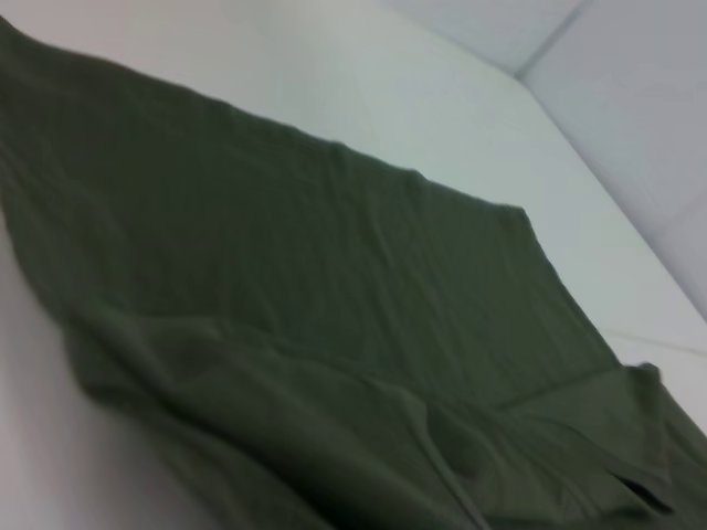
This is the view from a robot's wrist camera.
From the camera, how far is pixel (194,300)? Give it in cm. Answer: Around 33.0cm
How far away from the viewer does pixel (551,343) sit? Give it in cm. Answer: Around 53.5cm
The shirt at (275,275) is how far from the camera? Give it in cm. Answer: Around 38.2cm
